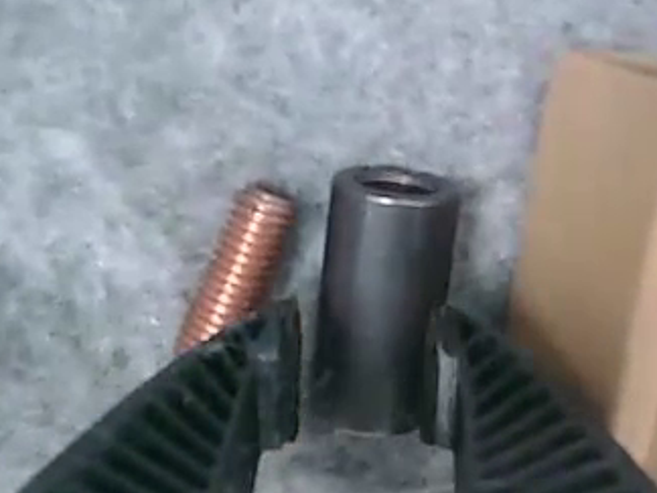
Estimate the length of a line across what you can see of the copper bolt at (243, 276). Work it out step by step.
Physical span: about 1.0 cm
Opposite edges: (209, 262), (273, 289)
Apparent span = sqrt((273 - 209)^2 + (289 - 262)^2) = 69 px
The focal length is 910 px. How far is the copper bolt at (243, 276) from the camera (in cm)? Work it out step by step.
Distance = focal length * physical span / apparent span = 910 * 1.0 / 69 = 13.2 cm
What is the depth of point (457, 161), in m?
0.136
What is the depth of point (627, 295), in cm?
10.6
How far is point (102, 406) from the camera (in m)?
0.134
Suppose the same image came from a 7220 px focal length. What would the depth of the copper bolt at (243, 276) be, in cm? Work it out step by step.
Distance = focal length * physical span / apparent span = 7220 * 1.0 / 69 = 104.6 cm
